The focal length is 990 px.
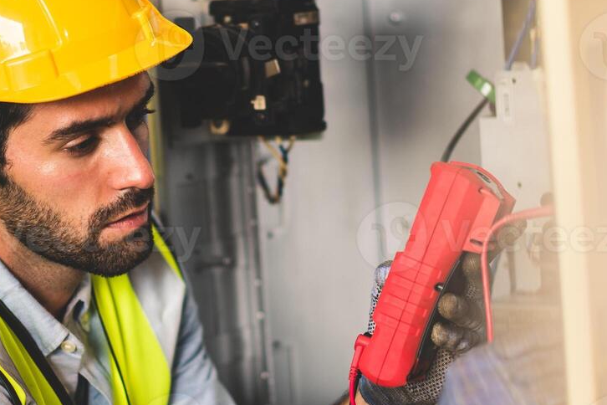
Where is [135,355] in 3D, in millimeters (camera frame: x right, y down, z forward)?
(-235, 214, 1360)

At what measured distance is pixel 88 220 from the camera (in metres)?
1.16

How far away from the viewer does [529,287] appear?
1.38 meters

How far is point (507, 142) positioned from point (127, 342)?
0.59m

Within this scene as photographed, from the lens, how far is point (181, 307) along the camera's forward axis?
1399 mm

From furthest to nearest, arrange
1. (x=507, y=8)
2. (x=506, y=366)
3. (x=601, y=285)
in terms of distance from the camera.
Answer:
(x=507, y=8)
(x=506, y=366)
(x=601, y=285)

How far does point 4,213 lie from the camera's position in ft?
3.84

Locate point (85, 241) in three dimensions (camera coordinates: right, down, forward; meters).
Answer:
(-0.26, 0.05, 1.17)

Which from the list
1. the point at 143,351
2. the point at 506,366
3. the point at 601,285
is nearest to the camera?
the point at 601,285

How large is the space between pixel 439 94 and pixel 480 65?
84 millimetres

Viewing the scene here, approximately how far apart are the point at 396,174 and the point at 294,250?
0.76 feet

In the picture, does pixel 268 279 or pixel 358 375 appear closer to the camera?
pixel 358 375

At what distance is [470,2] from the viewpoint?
5.53ft

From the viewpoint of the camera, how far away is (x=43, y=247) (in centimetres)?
118

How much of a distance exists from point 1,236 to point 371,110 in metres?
0.78

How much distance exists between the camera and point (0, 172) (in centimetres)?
114

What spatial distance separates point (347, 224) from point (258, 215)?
0.16 metres

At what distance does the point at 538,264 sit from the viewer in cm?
135

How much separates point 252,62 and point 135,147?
0.38 m

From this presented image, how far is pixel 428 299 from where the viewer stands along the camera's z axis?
3.44 ft

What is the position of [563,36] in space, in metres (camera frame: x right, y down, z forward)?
(0.16, -0.10, 0.63)

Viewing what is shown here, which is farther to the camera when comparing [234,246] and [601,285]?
[234,246]

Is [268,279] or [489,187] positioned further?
[268,279]
